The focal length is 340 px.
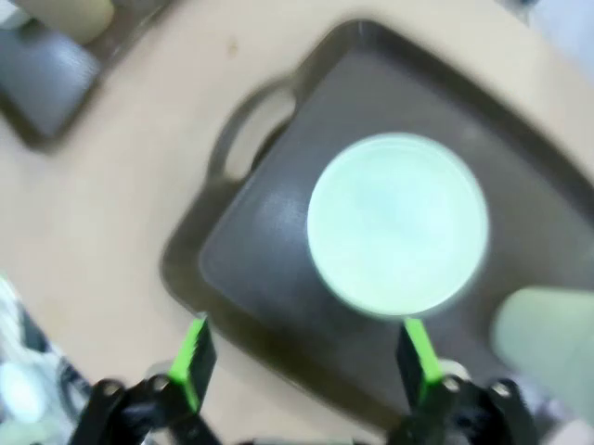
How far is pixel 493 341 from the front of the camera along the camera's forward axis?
246 mm

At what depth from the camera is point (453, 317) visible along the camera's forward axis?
250 mm

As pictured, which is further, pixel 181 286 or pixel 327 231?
pixel 181 286

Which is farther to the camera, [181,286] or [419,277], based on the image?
[181,286]

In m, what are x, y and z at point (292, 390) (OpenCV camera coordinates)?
(-0.007, 0.133, 0.260)

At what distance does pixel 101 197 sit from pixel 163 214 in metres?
0.070

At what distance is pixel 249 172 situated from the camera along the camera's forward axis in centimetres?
25.7

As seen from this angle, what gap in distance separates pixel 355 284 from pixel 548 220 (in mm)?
201

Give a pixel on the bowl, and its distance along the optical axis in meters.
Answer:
(396, 223), 0.214 meters

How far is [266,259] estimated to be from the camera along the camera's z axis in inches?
10.11

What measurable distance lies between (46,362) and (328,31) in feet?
2.065

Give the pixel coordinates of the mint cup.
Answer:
(547,324)

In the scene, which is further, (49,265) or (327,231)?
(49,265)

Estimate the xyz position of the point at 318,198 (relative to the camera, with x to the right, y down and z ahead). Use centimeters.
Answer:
(1.1, -2.0, 20.5)

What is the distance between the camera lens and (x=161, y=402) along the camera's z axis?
0.082 metres

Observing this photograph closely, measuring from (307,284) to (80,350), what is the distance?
241mm

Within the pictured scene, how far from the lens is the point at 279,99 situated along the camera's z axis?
245mm

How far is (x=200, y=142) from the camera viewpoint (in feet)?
0.880

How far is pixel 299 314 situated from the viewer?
25.5 centimetres
